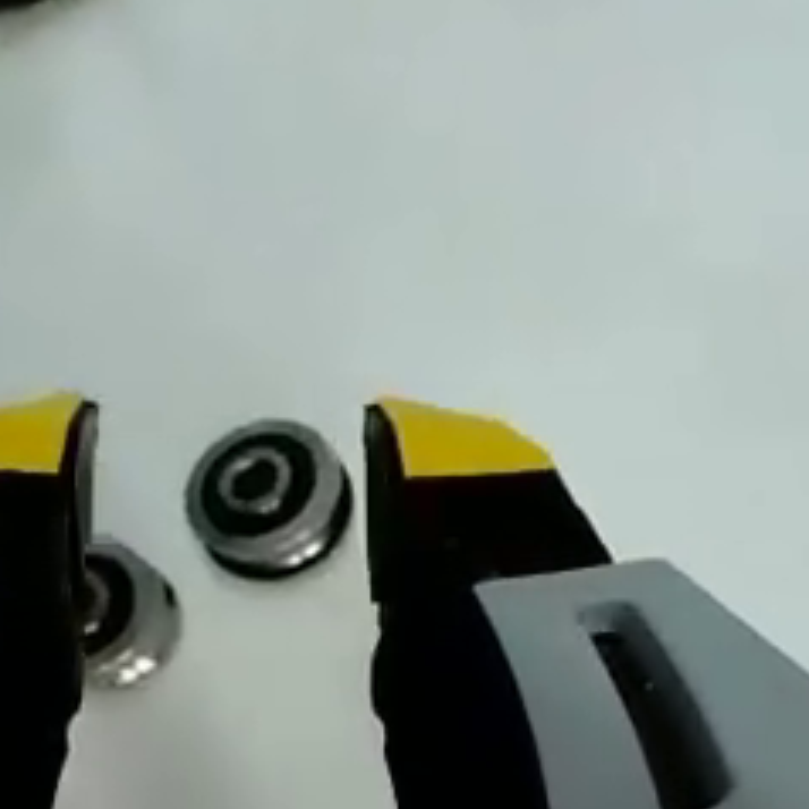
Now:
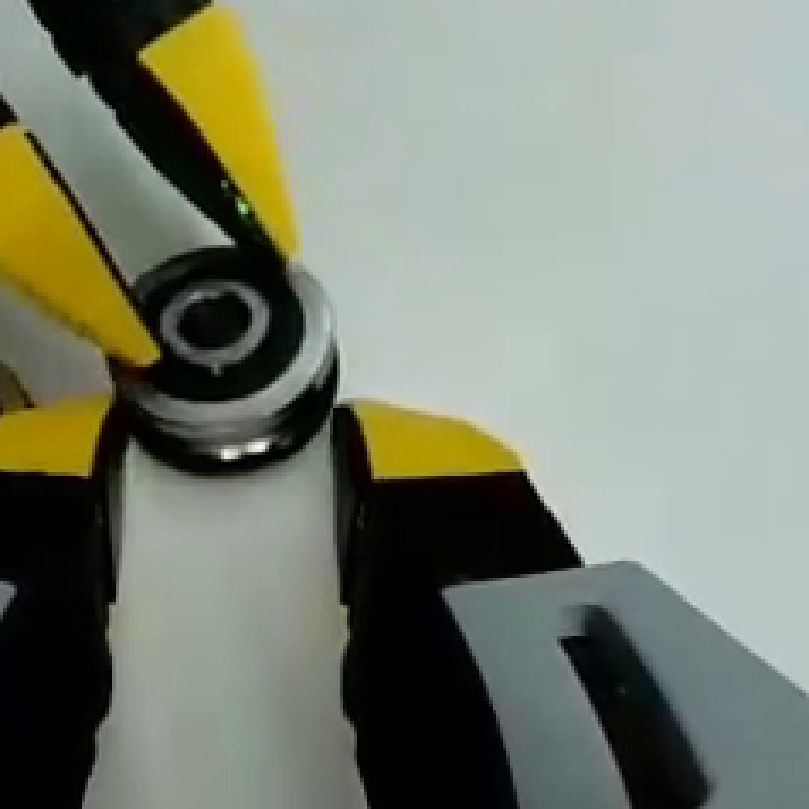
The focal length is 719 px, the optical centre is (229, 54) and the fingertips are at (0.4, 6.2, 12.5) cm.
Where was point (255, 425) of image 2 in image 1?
[302, 538]
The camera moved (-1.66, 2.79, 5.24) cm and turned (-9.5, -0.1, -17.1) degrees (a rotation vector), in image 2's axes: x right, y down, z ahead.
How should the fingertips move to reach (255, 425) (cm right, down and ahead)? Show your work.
In image 1: (302, 538)
Lens distortion: too large to triangulate
Estimated depth ≈ 10.9 cm
Right of the camera ≈ 0.4 cm
Down from the camera ≈ 6.2 cm
Offset = (right, down, depth) − fingertips = (0.4, 6.2, 10.9) − (0.4, 6.2, 12.5) = (0.0, 0.0, -1.6) cm
Is that point where the fingertips would close? yes
